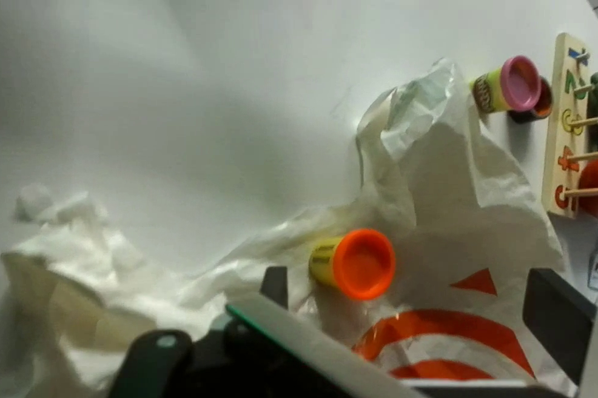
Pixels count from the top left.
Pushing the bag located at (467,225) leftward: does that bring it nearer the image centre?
Yes.
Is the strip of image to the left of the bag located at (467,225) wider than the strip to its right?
Yes.
